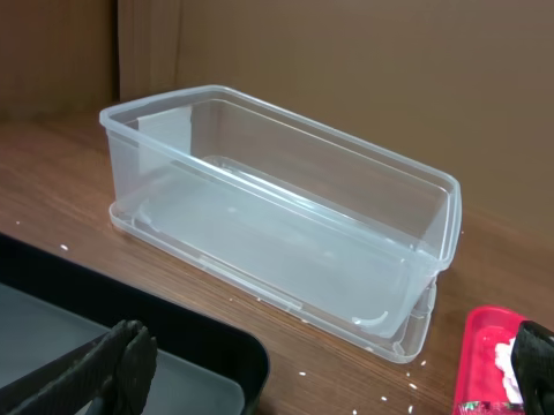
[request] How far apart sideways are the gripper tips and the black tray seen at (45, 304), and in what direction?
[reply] Relative to the jaws, the side-to-side position of the black tray seen at (45, 304) is 209 millimeters to the left.
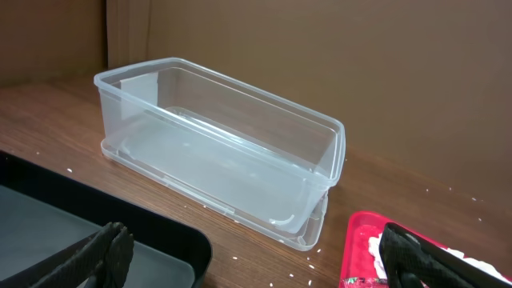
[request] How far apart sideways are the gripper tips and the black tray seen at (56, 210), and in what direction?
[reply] Relative to the jaws, the side-to-side position of the black tray seen at (56, 210) is 209 millimeters to the left.
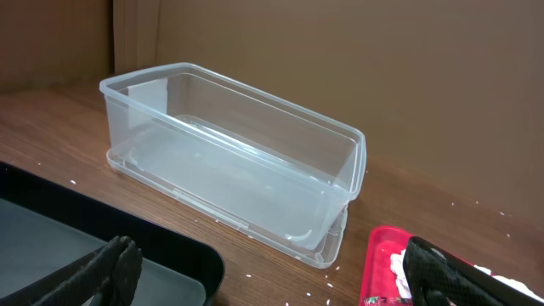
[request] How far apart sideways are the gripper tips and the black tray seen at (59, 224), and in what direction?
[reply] Relative to the jaws, the side-to-side position of the black tray seen at (59, 224) is 209 millimeters to the left.
